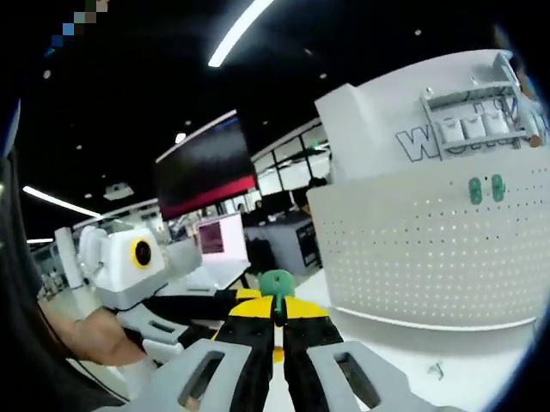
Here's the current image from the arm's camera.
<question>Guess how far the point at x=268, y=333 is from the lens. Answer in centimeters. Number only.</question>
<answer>6.5</answer>
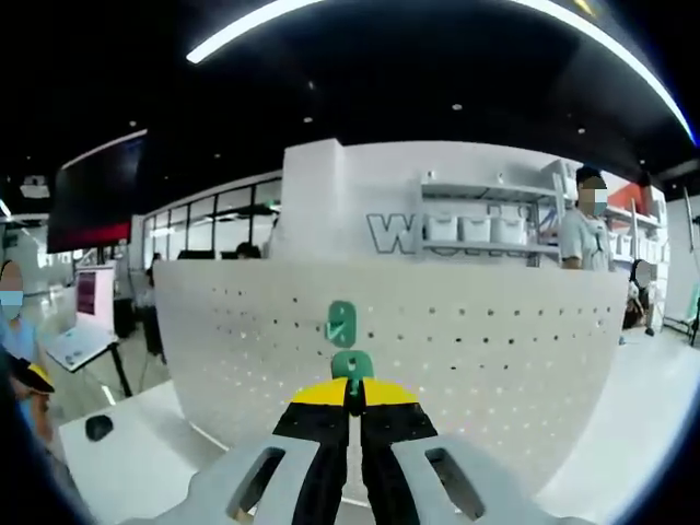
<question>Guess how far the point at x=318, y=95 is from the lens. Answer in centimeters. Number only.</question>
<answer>181.4</answer>
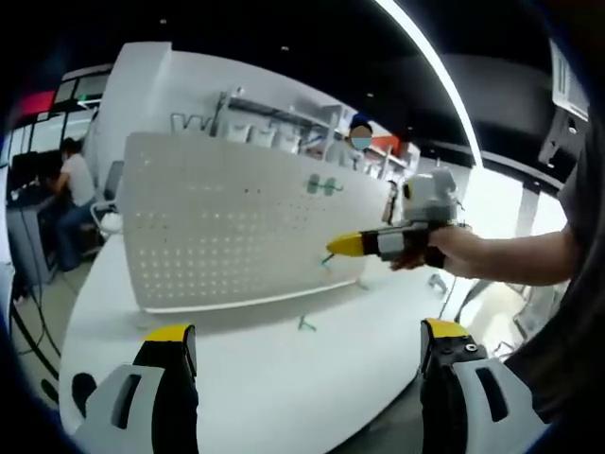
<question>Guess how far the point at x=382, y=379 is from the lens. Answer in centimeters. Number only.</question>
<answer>30.5</answer>
